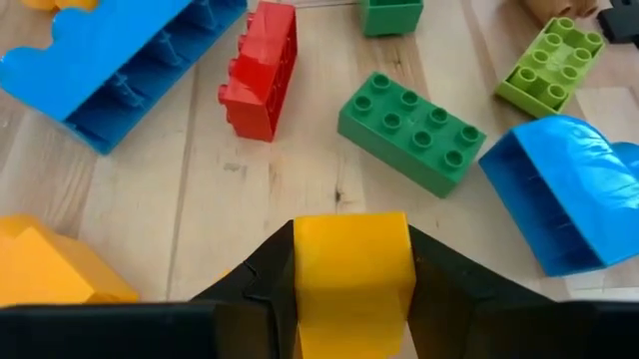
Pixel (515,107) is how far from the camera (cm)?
approximately 18 centimetres
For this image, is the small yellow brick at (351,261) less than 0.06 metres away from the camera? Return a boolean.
false
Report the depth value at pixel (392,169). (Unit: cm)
approximately 17 centimetres
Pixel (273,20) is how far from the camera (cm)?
approximately 16 centimetres
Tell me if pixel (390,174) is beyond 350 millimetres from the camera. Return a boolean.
false
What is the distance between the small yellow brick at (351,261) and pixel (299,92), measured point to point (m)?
approximately 0.12 metres
